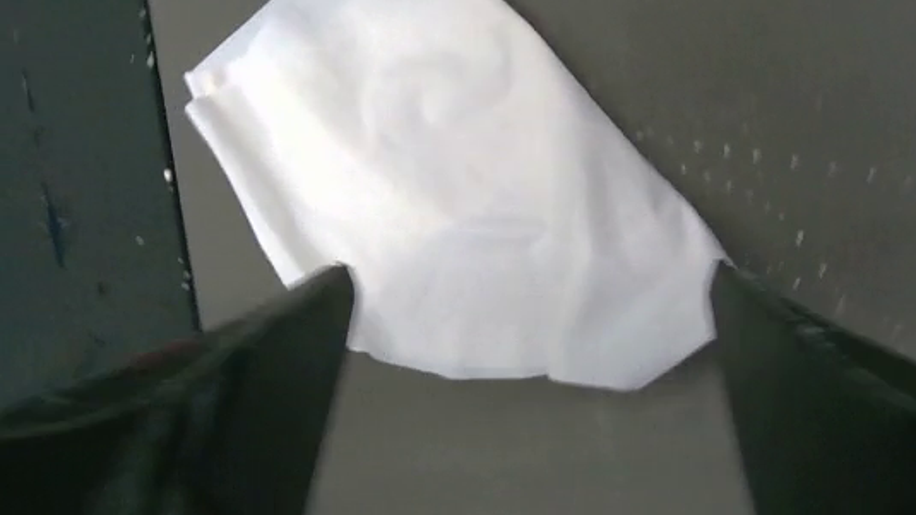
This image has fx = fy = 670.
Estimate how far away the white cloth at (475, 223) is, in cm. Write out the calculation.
Real span ≈ 23.0 cm
Edges: (264, 8), (635, 386)
Span in pixels = √((635 - 264)² + (386 - 8)²) = 530 px
Distance from the camera = focal length · real span / span in pixels = 670 · 23.0 / 530 = 29.1 cm
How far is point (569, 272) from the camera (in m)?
0.28
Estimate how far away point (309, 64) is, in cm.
29.6
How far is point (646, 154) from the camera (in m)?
0.28
